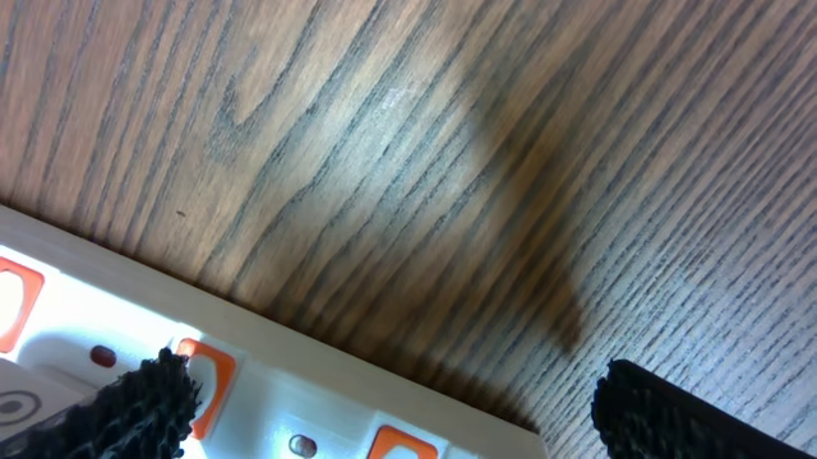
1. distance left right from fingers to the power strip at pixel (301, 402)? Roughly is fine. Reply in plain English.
The horizontal offset in the image from the tool tip to the power strip at pixel (301, 402) is 25 millimeters left.
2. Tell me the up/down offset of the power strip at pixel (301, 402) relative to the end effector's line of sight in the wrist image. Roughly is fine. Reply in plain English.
The up/down move of the end effector in its own frame that lines it up with the power strip at pixel (301, 402) is 10 millimeters down.
